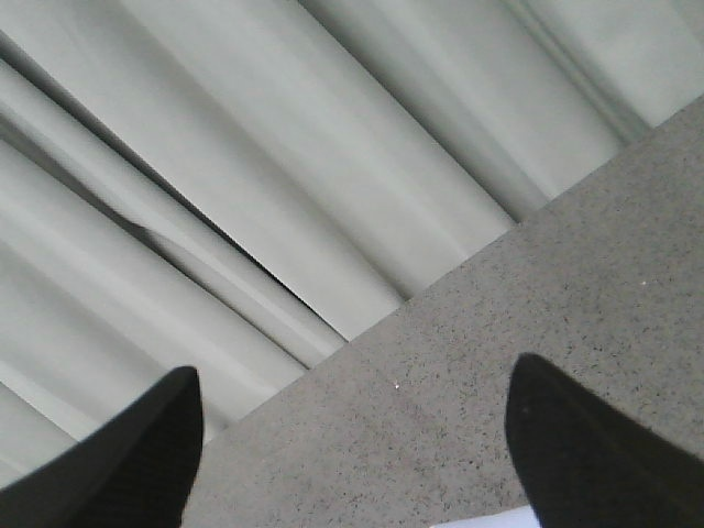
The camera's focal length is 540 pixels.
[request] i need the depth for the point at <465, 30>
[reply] I'd say 53.8 centimeters.
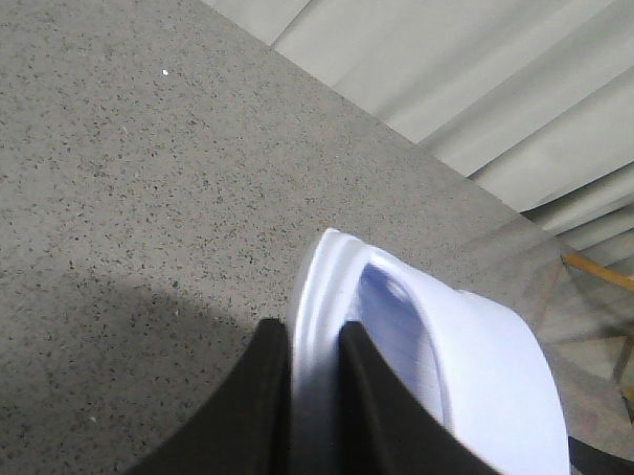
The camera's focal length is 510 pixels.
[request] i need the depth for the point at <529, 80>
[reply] I'd say 64.6 centimeters.
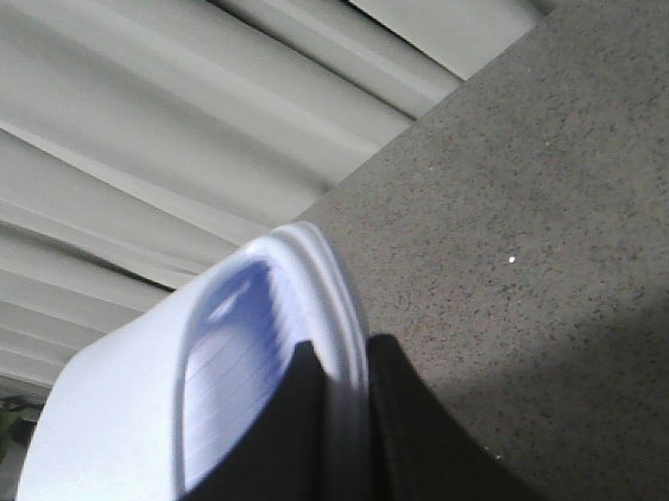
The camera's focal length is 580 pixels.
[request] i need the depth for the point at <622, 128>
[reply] I'd say 39.2 centimeters.
